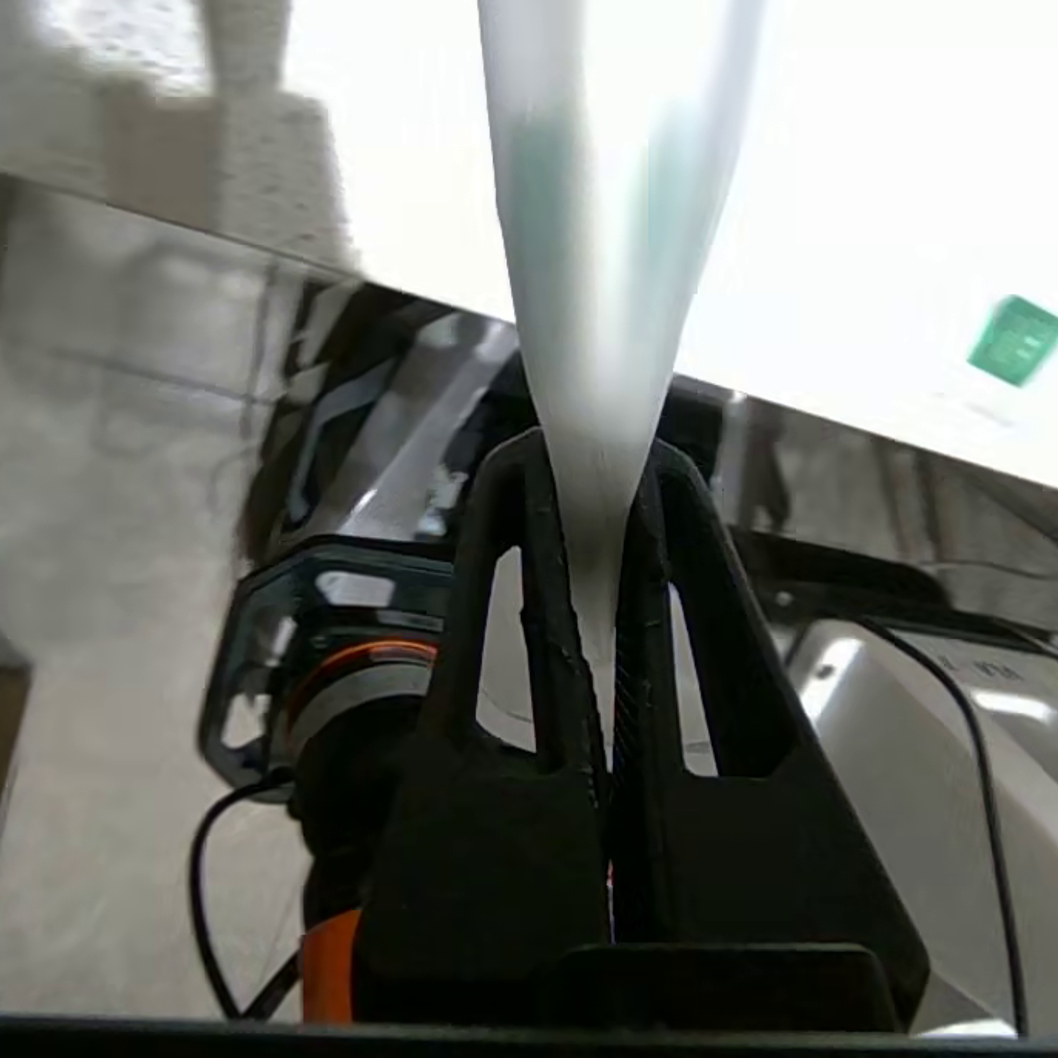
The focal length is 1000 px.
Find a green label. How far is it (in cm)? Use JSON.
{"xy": [1024, 331], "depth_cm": 38.0}
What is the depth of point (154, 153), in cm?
28.0
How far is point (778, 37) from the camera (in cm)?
30.5
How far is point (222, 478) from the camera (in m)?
1.260
